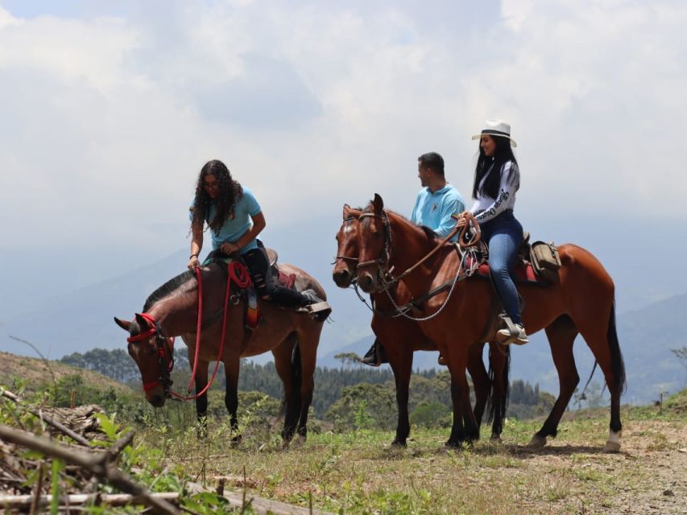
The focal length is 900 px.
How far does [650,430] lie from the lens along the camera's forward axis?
12942 mm

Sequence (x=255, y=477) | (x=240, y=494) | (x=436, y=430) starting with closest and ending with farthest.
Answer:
(x=240, y=494), (x=255, y=477), (x=436, y=430)

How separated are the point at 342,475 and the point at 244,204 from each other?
392 centimetres

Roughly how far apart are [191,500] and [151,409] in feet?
31.7

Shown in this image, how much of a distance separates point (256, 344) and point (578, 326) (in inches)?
158

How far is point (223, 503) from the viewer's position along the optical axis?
4713mm

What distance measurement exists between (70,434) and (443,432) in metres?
9.98

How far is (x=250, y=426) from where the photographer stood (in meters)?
11.1

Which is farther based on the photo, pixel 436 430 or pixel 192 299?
pixel 436 430

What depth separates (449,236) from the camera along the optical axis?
10.2 m

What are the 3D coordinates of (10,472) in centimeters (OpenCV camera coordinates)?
(-144, 93, 386)

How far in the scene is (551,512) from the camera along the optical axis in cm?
720

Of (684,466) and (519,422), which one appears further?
(519,422)

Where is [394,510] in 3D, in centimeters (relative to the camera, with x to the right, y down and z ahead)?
(34, 171, 608)

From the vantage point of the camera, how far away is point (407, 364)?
10.9m

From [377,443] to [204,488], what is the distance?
271 inches

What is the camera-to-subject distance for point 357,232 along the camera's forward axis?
31.9ft

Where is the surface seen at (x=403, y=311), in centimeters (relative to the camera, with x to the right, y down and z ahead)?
(70, 63, 1039)

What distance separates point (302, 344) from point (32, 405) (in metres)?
6.49

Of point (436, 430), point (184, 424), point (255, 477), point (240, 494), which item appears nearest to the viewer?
point (240, 494)

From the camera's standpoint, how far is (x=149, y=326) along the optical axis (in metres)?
9.38

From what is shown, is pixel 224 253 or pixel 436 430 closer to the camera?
pixel 224 253

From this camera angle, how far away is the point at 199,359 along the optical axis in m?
10.4
